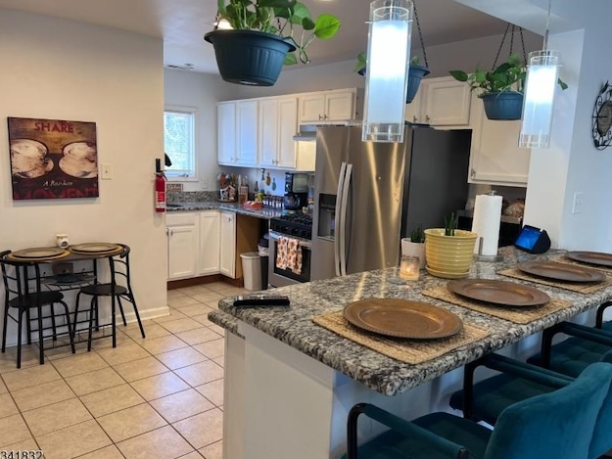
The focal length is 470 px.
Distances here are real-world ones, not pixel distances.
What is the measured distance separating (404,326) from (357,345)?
202mm

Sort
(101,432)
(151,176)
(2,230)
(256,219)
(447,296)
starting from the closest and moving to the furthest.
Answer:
(447,296), (101,432), (2,230), (151,176), (256,219)

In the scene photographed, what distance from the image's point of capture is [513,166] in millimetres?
3116

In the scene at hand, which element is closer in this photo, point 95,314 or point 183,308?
point 95,314

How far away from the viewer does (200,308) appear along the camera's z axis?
444cm

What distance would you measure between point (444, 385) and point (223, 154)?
444 cm

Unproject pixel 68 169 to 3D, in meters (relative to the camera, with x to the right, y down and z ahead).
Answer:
(-1.79, -0.45, 3.52)

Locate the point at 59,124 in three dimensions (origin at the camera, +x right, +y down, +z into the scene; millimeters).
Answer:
(-1820, -773, 3449)

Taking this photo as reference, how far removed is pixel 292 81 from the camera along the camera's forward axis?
17.0 ft

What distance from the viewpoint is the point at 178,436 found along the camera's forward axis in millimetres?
2439

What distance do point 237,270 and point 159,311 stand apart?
1.10m

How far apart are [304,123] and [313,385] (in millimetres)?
3543

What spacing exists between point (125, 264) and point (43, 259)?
0.74 meters

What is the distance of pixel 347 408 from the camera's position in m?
1.28

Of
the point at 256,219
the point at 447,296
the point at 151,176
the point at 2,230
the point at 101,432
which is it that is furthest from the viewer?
the point at 256,219

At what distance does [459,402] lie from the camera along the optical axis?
62.2 inches

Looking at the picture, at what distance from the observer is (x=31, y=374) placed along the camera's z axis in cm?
303

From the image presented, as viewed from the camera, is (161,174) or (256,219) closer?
(161,174)

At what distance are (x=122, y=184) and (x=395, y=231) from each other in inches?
86.9

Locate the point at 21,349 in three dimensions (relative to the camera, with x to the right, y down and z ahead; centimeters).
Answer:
(-197, 83, 324)

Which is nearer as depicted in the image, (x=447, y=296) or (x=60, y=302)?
(x=447, y=296)

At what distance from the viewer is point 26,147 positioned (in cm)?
333

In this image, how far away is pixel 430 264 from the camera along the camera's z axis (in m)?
2.00
